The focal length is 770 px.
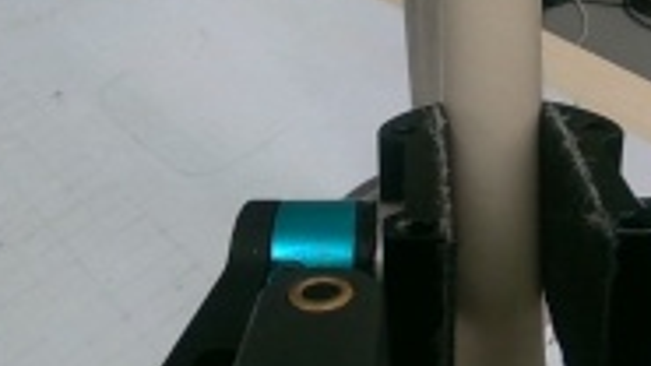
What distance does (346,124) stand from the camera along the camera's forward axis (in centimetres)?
53.0

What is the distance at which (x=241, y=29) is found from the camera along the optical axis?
628 millimetres

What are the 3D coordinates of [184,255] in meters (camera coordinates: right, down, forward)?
(-0.082, 0.042, 0.471)

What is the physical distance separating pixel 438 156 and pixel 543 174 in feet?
0.06

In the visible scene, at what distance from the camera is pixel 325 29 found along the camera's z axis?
613 millimetres

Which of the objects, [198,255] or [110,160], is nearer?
[198,255]

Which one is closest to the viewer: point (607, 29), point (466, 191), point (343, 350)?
point (343, 350)

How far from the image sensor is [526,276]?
11.0cm

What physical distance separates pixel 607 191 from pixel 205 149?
466 mm

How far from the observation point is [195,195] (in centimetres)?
50.4

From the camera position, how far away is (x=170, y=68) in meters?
0.60

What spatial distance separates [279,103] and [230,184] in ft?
0.27

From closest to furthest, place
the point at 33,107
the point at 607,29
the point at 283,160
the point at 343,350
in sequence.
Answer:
1. the point at 343,350
2. the point at 283,160
3. the point at 33,107
4. the point at 607,29

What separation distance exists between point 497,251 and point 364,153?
0.41 metres

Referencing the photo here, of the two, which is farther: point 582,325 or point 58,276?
point 58,276

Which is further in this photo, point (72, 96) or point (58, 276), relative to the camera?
point (72, 96)

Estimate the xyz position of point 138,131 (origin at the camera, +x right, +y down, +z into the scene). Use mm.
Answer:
(-129, -37, 555)

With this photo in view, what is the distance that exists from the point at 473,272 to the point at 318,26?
20.87 inches

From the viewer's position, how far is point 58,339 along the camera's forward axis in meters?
0.44

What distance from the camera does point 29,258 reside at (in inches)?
19.12

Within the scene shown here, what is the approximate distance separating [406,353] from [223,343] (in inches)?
0.72

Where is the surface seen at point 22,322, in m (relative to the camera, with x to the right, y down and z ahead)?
(-0.167, 0.077, 0.453)

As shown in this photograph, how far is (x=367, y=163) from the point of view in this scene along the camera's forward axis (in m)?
0.50
